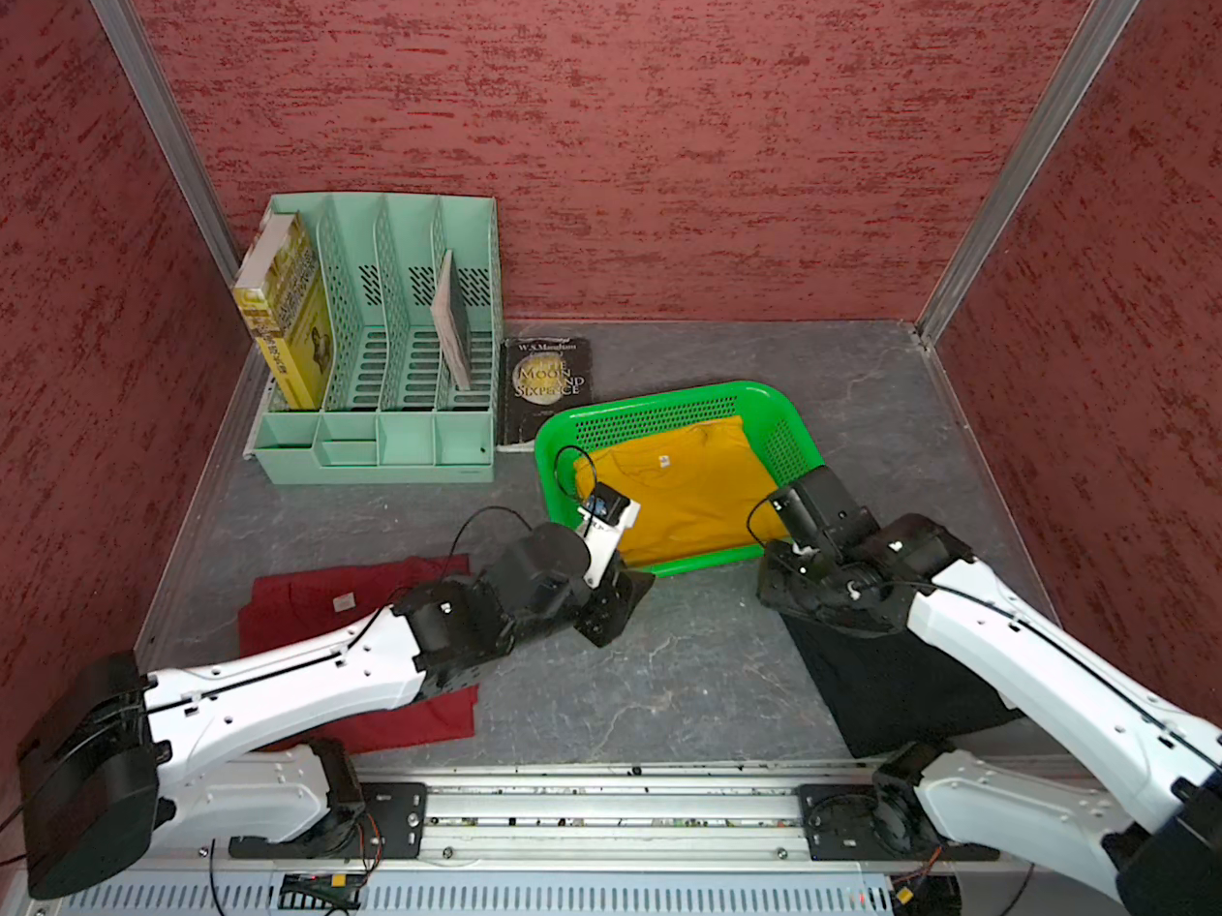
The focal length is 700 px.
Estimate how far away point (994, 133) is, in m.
0.986
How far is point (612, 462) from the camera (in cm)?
101.5
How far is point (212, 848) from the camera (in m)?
0.730
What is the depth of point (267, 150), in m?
1.006
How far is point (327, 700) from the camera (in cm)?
48.9
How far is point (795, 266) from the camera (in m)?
1.182
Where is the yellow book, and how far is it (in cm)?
(281, 301), 94.6 cm
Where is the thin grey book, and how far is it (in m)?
(448, 307), 0.997 m
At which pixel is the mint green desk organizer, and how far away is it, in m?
(410, 285), 1.153 m
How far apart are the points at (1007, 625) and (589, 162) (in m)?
0.771
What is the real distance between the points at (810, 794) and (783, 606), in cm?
23.3
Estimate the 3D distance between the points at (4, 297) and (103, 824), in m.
0.547
